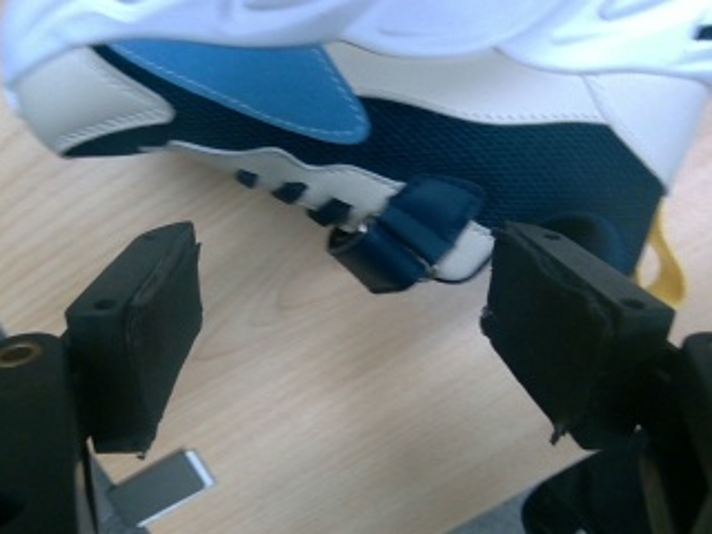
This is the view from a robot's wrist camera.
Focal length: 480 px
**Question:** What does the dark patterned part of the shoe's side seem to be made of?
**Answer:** Mesh fabric

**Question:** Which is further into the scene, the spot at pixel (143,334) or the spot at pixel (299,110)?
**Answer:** the spot at pixel (299,110)

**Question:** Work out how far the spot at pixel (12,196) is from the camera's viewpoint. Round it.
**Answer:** 20 centimetres

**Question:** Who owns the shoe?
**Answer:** I can't tell from the photo who owns the shoe.

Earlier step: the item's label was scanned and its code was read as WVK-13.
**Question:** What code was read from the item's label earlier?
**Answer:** WVK-13

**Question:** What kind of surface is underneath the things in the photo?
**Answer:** A light wood-grain surface

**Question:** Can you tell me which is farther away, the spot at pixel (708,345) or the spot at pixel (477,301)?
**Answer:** the spot at pixel (477,301)

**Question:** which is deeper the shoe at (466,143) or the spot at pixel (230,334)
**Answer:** the spot at pixel (230,334)

